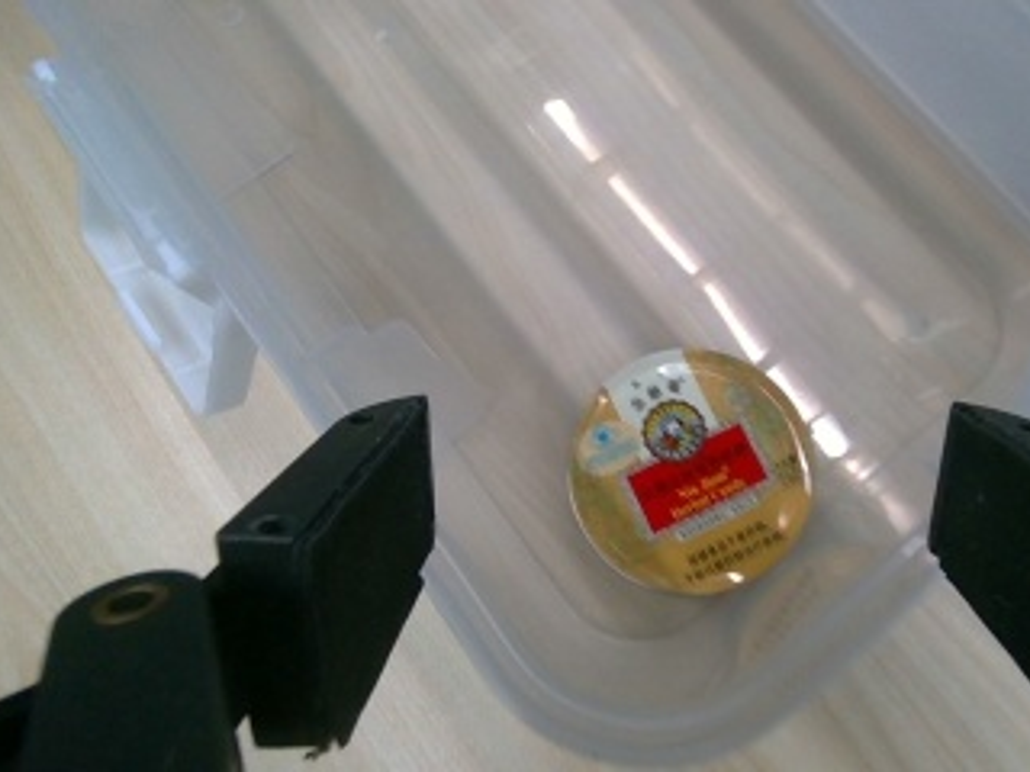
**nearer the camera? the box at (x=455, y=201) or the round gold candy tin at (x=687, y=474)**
The nearer one is the round gold candy tin.

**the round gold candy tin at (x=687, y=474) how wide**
roughly 6.7 centimeters

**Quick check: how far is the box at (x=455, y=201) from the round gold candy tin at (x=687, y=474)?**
approx 12.9 centimeters

